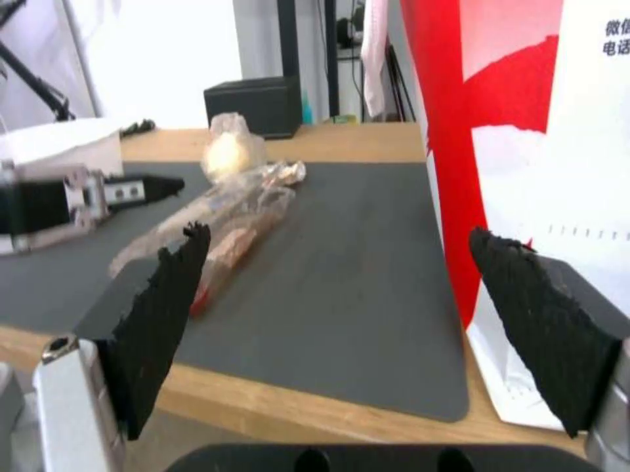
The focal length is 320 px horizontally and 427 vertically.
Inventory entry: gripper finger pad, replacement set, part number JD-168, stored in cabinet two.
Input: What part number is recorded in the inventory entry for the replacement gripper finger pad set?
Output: The recorded part number is JD-168.
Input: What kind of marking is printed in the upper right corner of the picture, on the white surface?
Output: Text
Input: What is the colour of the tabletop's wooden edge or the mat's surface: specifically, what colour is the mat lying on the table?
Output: Grey
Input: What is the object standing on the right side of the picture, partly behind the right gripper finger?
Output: A paper bag
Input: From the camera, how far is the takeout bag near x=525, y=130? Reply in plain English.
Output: It's 6.2 inches away.
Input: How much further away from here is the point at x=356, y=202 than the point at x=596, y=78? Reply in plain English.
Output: Approximately 12.3 inches.
